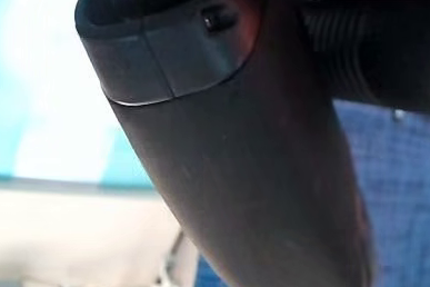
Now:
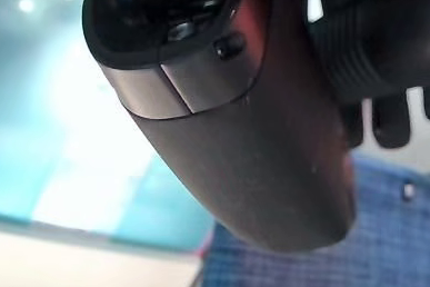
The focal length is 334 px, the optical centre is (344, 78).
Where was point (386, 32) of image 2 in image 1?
moved
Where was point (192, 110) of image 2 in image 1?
on the gripper
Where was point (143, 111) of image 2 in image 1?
on the gripper
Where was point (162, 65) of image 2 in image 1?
moved
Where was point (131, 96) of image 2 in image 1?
on the gripper
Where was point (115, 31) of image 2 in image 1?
on the gripper
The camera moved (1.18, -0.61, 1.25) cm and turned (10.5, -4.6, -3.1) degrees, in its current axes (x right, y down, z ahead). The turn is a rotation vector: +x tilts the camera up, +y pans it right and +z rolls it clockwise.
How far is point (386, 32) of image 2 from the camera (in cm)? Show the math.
Same point in image 1: it moved, so can't triangulate
Estimated depth ≈ 8.1 cm
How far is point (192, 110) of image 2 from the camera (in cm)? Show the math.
Same point in image 1: it moves with the camera, so can't triangulate
Estimated depth ≈ 6.1 cm
